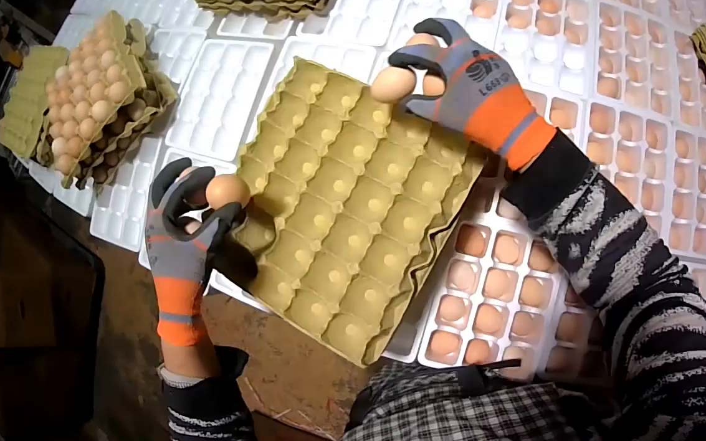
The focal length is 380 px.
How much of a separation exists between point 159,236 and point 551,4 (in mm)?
770

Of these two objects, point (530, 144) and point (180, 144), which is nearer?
point (530, 144)

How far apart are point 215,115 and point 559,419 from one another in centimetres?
71.2

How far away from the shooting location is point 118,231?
0.719 m

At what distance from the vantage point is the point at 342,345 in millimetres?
427

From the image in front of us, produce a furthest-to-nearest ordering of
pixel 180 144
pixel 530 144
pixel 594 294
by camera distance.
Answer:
1. pixel 180 144
2. pixel 594 294
3. pixel 530 144

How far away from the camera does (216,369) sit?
374mm

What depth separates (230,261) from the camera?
0.443 meters

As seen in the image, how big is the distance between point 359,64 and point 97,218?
66.2cm

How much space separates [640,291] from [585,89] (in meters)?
0.416

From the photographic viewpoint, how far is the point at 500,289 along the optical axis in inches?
22.96

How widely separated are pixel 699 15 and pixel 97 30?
4.413 feet

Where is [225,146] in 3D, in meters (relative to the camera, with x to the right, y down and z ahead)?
(-0.238, -0.128, 0.672)

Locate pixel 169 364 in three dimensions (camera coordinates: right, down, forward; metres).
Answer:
(-0.193, 0.153, 0.345)

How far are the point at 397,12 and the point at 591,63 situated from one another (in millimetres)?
374

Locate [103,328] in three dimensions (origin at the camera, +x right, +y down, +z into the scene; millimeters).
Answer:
(-1313, 610, 1634)

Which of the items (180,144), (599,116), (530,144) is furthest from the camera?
(180,144)

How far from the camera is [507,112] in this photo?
0.308 metres

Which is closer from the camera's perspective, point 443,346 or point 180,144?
point 443,346

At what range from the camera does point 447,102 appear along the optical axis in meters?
0.329

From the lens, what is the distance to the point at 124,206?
0.713m

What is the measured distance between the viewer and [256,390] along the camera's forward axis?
1.464m
